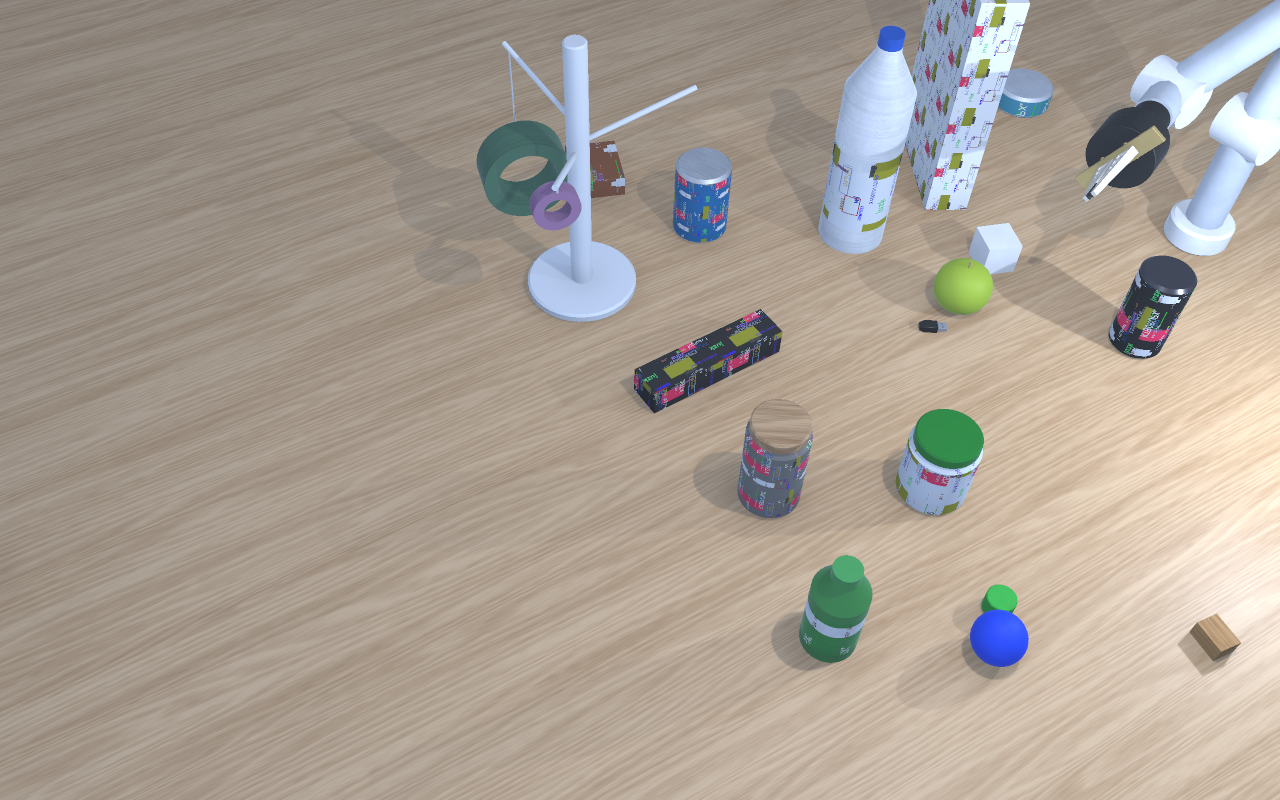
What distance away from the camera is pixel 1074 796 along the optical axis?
3.563 ft

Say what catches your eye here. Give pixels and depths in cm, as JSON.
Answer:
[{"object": "can", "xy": [1026, 93], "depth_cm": 173.1}, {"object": "bottle", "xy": [835, 610], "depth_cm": 109.6}]

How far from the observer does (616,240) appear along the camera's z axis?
156.1cm

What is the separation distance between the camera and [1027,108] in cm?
173.2

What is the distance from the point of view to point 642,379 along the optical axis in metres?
1.36

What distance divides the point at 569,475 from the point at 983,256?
0.64 meters

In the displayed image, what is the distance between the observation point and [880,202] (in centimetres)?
148.9

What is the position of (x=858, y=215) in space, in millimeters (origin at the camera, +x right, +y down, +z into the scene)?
(286, -241, 1500)

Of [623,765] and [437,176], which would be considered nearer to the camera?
[623,765]

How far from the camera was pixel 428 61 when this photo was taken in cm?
181.6

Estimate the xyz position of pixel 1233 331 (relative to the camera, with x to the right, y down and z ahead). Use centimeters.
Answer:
(76.2, -8.8, 147.4)

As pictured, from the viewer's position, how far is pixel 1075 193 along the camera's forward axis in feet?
5.38

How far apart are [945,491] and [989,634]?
6.76 inches

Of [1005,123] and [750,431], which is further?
[1005,123]

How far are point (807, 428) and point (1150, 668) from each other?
42.5cm

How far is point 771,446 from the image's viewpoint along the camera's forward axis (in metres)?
1.18

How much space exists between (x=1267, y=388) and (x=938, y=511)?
0.48m

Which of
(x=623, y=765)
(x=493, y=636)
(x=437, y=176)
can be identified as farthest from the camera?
(x=437, y=176)
